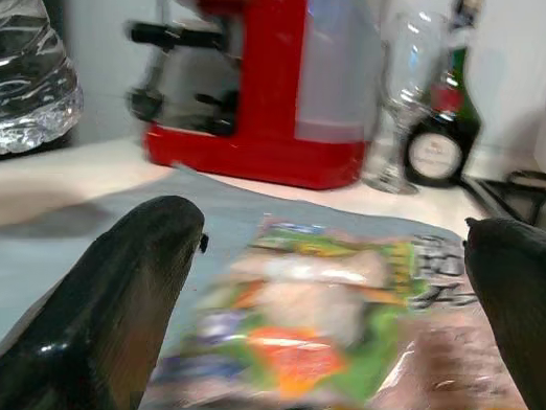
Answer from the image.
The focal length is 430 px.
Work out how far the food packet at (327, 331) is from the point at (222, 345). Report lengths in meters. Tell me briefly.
Around 0.038 metres.
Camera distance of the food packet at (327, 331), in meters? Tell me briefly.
Around 0.156 metres.
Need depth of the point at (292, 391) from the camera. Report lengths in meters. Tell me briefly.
Depth: 0.137 metres.
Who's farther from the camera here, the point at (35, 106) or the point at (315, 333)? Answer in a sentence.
The point at (35, 106) is deeper.
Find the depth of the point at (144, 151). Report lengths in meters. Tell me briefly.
0.547 metres, roughly.
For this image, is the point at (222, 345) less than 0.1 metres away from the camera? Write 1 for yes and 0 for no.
0
